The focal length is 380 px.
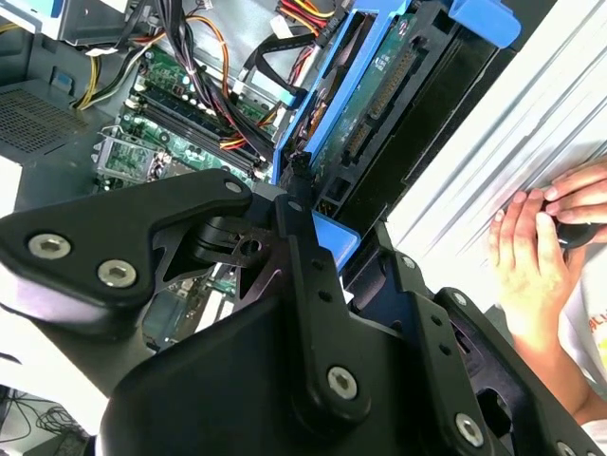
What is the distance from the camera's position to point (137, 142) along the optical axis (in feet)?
1.359

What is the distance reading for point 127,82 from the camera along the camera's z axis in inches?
15.60

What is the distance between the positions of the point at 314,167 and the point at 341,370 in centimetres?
9.4

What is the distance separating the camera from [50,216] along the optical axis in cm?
6.9

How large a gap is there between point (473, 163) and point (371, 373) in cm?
41.3

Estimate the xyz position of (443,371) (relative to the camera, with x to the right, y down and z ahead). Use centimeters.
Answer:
(2.9, 3.0, 7.7)

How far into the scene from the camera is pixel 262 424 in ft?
0.190

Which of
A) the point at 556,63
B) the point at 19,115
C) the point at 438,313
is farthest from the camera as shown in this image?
the point at 556,63

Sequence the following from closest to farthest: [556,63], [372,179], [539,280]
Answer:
1. [372,179]
2. [556,63]
3. [539,280]

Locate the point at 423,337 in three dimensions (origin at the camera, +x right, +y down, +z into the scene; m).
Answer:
(0.028, 0.025, 0.085)

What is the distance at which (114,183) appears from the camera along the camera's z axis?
1.456ft

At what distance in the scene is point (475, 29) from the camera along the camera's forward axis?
99 mm

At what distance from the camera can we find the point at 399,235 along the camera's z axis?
0.481 m

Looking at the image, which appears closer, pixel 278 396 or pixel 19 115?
pixel 278 396

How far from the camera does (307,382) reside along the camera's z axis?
61 millimetres

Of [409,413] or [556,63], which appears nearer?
[409,413]

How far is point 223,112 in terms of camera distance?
0.346m

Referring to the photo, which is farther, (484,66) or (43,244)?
(484,66)

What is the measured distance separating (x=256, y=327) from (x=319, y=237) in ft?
0.183

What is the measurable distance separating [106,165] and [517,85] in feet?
1.481

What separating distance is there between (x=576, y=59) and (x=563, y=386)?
43.0 cm

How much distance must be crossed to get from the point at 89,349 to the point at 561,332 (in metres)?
0.744

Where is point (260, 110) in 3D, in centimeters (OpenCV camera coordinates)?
(-4.5, -12.4, 40.5)
